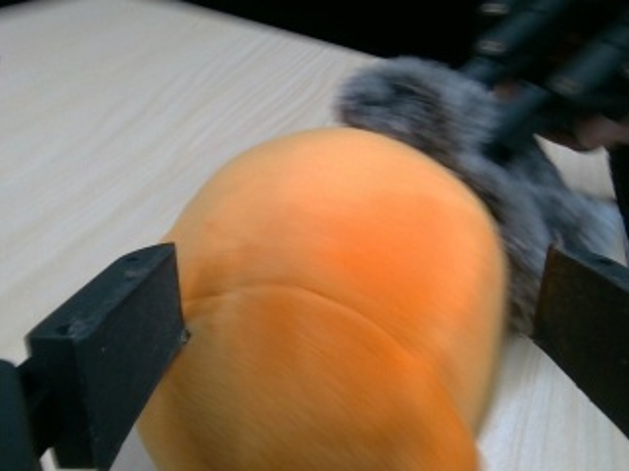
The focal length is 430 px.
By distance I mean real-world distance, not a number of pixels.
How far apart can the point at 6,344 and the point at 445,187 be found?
187 mm

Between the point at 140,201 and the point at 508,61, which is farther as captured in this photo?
the point at 140,201

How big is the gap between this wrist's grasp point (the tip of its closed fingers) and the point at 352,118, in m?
0.052

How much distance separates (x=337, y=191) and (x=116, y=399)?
0.226ft

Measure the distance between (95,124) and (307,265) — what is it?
0.927 ft

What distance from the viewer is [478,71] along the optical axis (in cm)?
16.3

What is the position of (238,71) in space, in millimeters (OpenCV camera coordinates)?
(-70, -153, 396)

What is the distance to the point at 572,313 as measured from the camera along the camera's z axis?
0.082 metres

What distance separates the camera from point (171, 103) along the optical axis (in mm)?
341

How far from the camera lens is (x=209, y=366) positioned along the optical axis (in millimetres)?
88

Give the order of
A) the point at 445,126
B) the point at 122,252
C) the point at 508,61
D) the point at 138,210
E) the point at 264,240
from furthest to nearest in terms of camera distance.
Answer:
the point at 138,210 → the point at 122,252 → the point at 508,61 → the point at 445,126 → the point at 264,240

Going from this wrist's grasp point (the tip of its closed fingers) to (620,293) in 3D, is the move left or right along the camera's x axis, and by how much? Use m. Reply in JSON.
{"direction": "right", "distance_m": 0.040}

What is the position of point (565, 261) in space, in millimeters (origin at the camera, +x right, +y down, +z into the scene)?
(50, 5, 83)

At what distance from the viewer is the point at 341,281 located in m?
0.087

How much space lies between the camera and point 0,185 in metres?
0.251

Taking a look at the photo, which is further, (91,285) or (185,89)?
(185,89)

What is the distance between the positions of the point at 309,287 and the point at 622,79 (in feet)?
0.435

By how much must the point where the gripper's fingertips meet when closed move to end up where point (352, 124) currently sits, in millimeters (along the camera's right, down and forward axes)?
(1, -43, 27)

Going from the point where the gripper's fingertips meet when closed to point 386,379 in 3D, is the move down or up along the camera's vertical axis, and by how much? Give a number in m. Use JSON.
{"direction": "down", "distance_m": 0.020}

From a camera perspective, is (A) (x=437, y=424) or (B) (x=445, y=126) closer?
(A) (x=437, y=424)

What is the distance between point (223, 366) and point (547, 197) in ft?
0.380

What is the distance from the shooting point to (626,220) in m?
0.290

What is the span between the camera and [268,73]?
39.8 cm

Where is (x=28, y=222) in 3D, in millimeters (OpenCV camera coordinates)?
(-156, -7, 232)

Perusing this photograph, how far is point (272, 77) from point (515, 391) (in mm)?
326

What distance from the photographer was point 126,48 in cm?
40.9

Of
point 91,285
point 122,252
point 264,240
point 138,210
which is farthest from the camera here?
point 138,210
